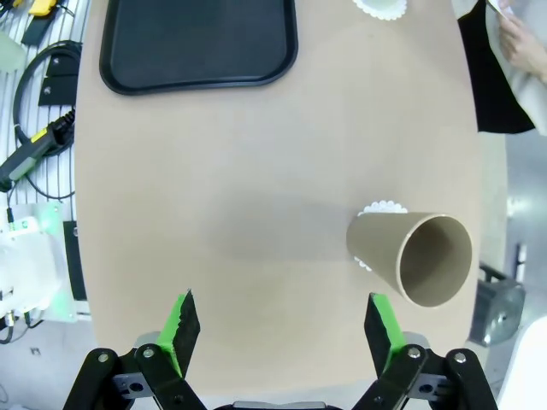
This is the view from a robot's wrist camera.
Compute the depth of the spot at (281, 129) in camera coordinates. Use mm. Leave out the unit.
376
What's the distance between the spot at (121, 392) and the tall brown matte tumbler at (410, 257), in mm? Leave out the unit.
333
Checking: how far is the spot at (184, 349) from the spot at (501, 275), in mm? Leave out the unit.
1565
Tell me the distance from the viewpoint to the spot at (501, 275). Use mm. Leave out the unit.
1181
Camera distance of the spot at (184, 349), in mm? Leave out the unit.
115
What is the depth value of the tall brown matte tumbler at (410, 257), in mm? Leave out the unit.
342
